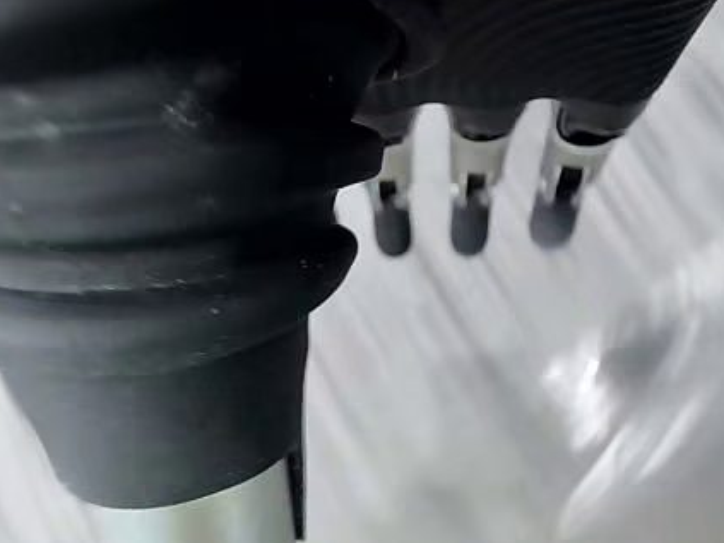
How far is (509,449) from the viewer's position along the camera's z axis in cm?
53.4

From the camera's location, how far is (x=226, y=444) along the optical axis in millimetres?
63

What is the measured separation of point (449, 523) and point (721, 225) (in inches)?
16.52

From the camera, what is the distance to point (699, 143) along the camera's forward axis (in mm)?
512

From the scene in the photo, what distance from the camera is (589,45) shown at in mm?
80

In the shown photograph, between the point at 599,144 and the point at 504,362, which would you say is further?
the point at 504,362

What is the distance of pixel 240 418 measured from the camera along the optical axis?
63 mm

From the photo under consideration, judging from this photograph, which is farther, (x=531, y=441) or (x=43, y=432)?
(x=531, y=441)

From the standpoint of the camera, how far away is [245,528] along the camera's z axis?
68 millimetres

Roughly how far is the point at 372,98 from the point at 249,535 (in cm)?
7.3

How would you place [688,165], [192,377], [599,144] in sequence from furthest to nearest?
[688,165] → [599,144] → [192,377]

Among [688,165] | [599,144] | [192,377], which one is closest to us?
[192,377]

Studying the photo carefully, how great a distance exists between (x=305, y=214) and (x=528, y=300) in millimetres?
512

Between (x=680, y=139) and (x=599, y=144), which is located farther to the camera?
(x=680, y=139)

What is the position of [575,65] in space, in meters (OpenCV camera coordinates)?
(0.035, -0.033, 0.086)

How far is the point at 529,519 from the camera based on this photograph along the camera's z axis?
52.2cm

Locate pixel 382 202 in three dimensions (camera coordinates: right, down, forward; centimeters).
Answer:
(0.7, -2.4, 18.7)

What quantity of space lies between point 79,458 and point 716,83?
62.6 cm

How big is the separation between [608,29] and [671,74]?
1.797 feet

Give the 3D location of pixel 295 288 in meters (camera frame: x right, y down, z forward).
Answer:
(-0.008, 0.002, 0.062)

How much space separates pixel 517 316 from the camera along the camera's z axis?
54.1cm

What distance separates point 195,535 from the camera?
0.065 meters
